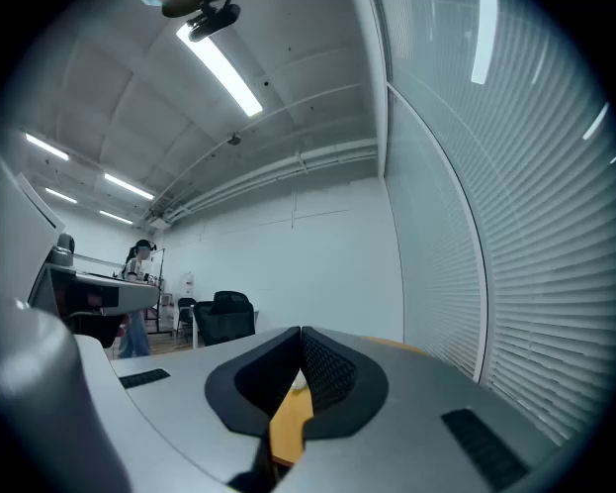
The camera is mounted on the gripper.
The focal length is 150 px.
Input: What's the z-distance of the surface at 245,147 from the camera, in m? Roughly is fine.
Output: The depth is 2.13 meters.
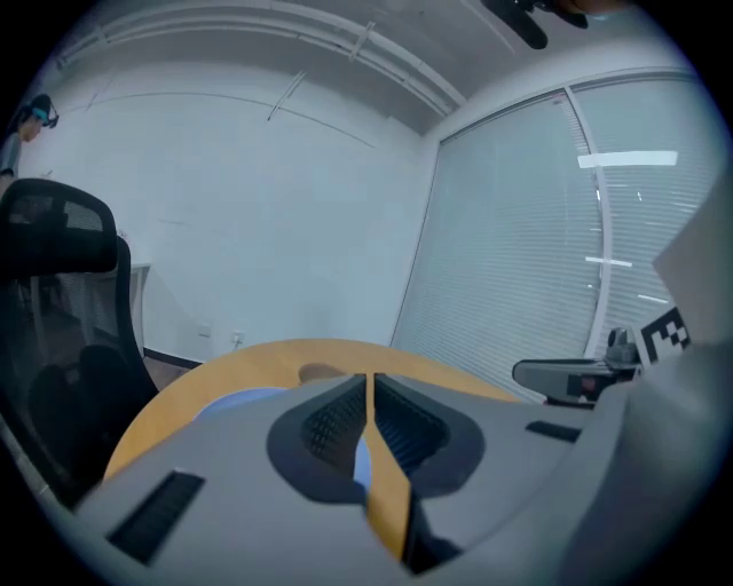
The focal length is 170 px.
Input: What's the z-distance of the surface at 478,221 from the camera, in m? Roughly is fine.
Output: The depth is 0.81 meters.
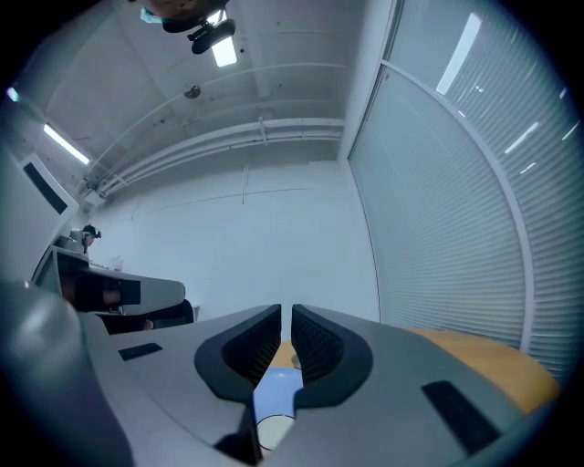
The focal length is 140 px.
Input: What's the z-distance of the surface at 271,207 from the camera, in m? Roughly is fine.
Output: The depth is 1.60 meters.
